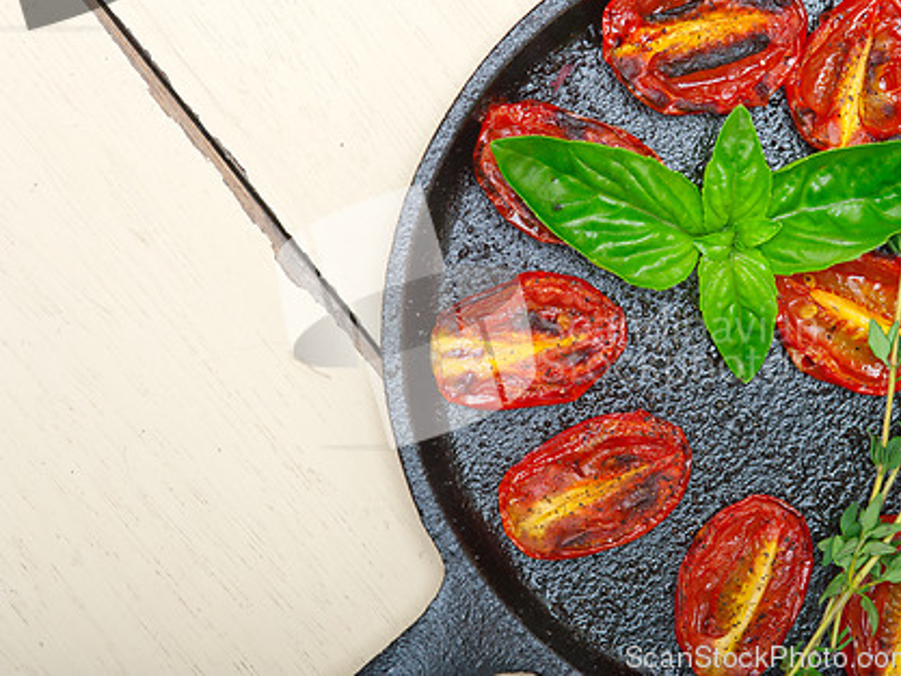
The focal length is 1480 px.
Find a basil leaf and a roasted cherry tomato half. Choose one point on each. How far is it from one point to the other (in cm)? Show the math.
Basil leaf: pixel (863, 199), depth ≈ 30.0 cm
Roasted cherry tomato half: pixel (526, 342), depth ≈ 32.0 cm
Gap across the image ≈ 7.5 cm
Depth gap = 32.0 − 30.0 = 2.0 cm
Straight-line distance = √(gap across the image² + depth gap²) = √(7.5² + 2.0²) = 7.8 cm
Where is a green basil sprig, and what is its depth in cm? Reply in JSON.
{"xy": [731, 214], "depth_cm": 31.0}
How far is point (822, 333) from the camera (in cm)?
32.1
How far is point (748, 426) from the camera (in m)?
0.328
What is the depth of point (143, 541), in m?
0.337
